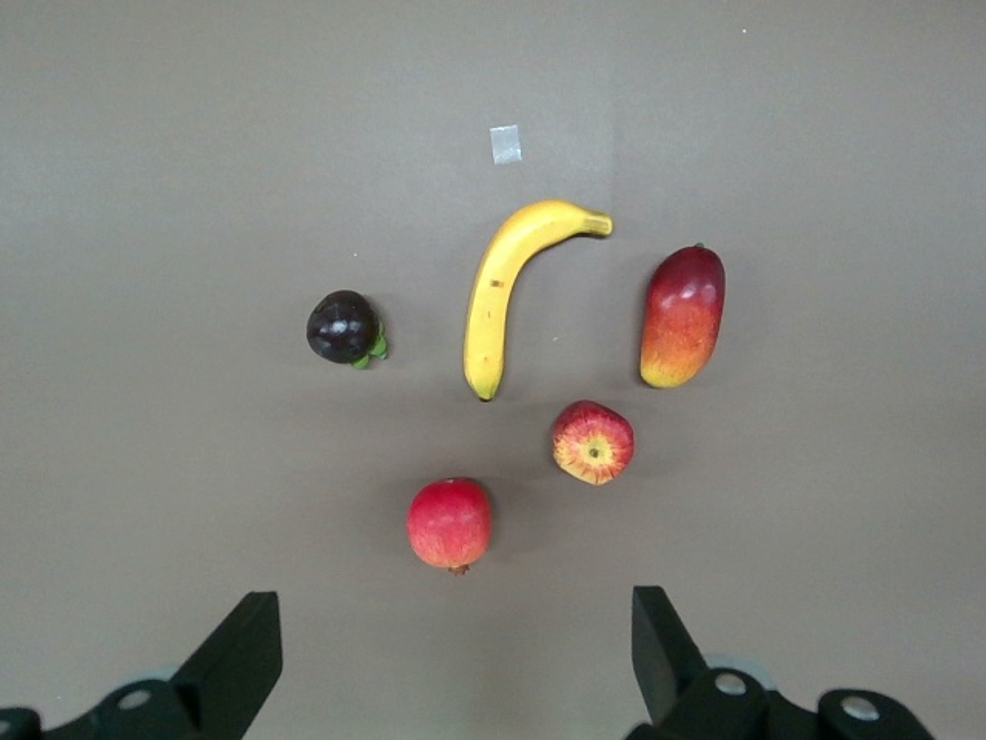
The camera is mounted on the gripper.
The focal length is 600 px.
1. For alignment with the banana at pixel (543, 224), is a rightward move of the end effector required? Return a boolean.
True
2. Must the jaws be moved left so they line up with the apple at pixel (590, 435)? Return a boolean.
False
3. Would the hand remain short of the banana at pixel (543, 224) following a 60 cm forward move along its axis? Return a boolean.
False
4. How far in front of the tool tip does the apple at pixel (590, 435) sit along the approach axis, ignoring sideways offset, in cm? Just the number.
33.0
